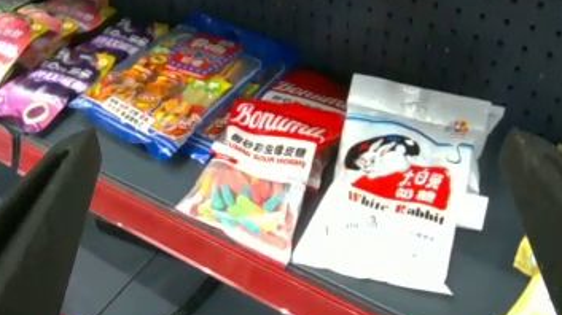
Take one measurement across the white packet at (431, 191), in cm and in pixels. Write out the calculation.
Real span ~ 13.9 cm
Endpoints: (336, 168), (485, 205)
Span in pixels = sqrt((485 - 336)**2 + (205 - 168)**2) = 154 px
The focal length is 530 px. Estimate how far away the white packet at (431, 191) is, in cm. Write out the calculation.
Distance = focal length * real span / span in pixels = 530 * 13.9 / 154 = 47.8 cm
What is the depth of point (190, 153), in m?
0.578
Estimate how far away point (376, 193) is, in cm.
48.6
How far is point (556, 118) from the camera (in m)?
0.567
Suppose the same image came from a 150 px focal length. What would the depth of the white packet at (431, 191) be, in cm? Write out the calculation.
Distance = focal length * real span / span in pixels = 150 * 13.9 / 154 = 13.5 cm
